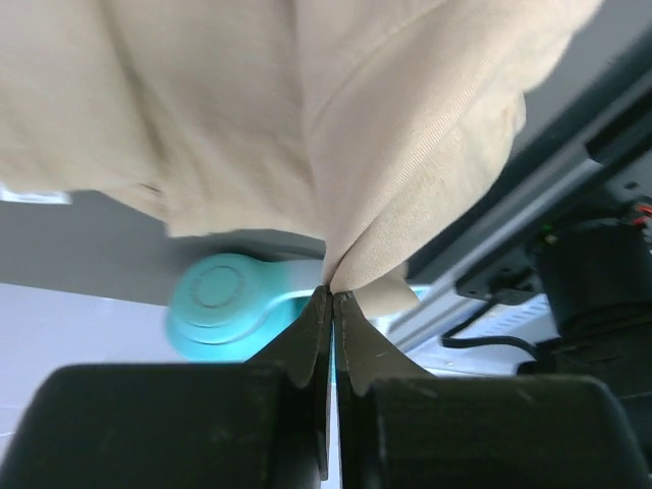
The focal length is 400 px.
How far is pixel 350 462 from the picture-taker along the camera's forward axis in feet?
0.20

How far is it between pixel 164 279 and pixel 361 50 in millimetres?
263

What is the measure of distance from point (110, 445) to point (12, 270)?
0.38 m

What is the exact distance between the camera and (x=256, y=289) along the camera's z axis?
26.3 centimetres

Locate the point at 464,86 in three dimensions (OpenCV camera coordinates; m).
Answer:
(0.041, -0.049, 0.121)

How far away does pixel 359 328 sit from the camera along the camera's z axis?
10.2 centimetres

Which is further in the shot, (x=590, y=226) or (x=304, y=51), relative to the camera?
(x=590, y=226)

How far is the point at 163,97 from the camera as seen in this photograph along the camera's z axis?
17.6cm

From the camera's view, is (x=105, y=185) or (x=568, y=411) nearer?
(x=568, y=411)

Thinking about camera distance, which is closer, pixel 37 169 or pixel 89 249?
pixel 37 169

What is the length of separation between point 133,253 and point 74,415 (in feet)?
0.96

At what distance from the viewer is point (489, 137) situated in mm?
150

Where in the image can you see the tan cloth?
(336,133)

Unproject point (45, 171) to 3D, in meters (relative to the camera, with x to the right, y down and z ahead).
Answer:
(-0.135, -0.035, 0.185)

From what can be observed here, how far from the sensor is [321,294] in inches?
5.33

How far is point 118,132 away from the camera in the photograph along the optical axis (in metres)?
0.18

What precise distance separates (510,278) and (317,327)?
253 mm

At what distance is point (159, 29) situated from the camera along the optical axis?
0.494ft
